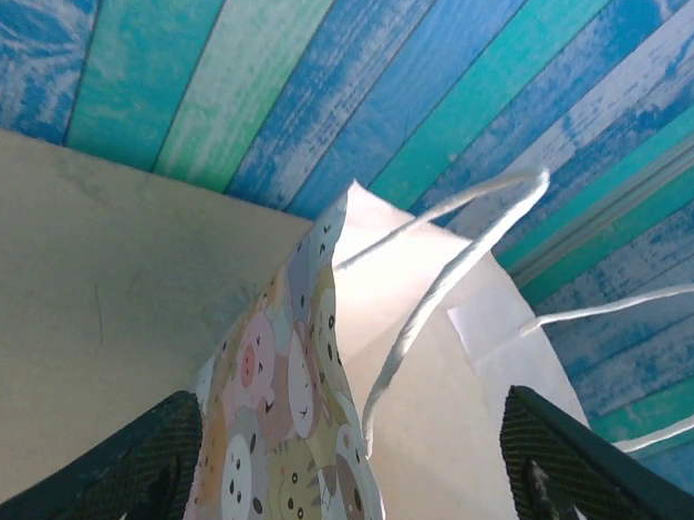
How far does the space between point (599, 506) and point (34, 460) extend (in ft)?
1.178

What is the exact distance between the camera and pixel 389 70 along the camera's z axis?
0.514 meters

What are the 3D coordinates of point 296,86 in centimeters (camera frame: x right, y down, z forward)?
(-5.9, -20.2, 50.3)

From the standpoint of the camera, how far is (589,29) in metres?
0.529

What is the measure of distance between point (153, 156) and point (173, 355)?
0.260m

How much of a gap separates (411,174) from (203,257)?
1.093 feet

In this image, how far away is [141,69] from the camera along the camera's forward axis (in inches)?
17.52

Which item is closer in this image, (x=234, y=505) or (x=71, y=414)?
(x=234, y=505)

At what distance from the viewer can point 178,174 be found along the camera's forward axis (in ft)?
1.815

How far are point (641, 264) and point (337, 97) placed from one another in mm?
620

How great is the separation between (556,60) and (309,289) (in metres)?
0.531

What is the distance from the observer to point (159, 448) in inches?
3.11

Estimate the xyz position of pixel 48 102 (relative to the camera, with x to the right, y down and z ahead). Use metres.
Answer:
(-0.311, -0.164, 0.446)

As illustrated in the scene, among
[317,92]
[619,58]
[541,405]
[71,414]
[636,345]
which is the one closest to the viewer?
[541,405]

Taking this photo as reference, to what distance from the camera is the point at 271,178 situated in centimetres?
59.7

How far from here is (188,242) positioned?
1.608 ft

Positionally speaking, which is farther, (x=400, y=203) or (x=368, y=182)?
(x=400, y=203)

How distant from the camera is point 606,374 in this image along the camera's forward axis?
761 millimetres

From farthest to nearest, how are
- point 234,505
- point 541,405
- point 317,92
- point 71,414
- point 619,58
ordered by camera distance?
point 619,58, point 317,92, point 71,414, point 234,505, point 541,405

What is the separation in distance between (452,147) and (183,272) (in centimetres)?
41.1

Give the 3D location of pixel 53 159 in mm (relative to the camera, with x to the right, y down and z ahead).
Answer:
(-309, -105, 452)

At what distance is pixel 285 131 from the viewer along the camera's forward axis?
1.788 ft

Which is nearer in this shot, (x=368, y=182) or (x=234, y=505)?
(x=234, y=505)
